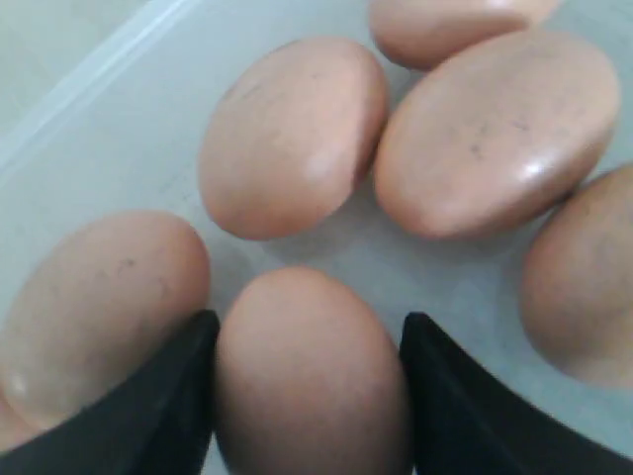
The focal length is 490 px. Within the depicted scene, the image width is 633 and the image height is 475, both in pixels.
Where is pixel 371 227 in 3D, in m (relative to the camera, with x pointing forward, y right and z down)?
(0.141, 0.017, 0.003)

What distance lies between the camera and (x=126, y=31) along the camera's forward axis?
0.581 feet

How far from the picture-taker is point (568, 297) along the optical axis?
3.34 inches

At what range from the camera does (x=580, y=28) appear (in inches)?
5.55

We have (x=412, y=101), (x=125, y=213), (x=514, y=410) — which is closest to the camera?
(x=514, y=410)

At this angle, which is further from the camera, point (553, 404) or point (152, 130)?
point (152, 130)

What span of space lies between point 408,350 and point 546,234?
1.51 inches

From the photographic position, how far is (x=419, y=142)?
95mm

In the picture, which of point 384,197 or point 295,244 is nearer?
point 384,197

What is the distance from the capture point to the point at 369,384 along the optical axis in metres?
0.09

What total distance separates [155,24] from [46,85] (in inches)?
1.81

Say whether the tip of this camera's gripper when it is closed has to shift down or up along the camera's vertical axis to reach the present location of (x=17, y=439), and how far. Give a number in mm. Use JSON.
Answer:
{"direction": "down", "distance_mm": 20}

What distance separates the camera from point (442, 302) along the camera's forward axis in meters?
0.13

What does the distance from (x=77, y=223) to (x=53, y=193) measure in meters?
0.01

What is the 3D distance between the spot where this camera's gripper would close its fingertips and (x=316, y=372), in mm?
35

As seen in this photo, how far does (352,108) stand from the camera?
10.5 centimetres

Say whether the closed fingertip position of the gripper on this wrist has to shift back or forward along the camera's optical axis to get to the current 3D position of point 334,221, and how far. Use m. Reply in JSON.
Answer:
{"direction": "forward", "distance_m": 0.024}

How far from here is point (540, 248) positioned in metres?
0.09

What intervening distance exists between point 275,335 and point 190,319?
0.104 ft

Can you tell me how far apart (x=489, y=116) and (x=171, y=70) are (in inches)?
4.70

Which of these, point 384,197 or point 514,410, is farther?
point 384,197

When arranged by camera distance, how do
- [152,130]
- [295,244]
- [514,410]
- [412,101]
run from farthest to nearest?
[152,130]
[295,244]
[412,101]
[514,410]

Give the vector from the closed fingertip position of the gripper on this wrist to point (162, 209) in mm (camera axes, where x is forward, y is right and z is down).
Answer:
(39, -49, -34)

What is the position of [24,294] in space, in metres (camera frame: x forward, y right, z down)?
(0.110, -0.065, 0.017)

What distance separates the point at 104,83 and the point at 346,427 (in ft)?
0.48

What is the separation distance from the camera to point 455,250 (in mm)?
134

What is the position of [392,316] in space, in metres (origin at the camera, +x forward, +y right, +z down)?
(0.135, 0.022, 0.027)
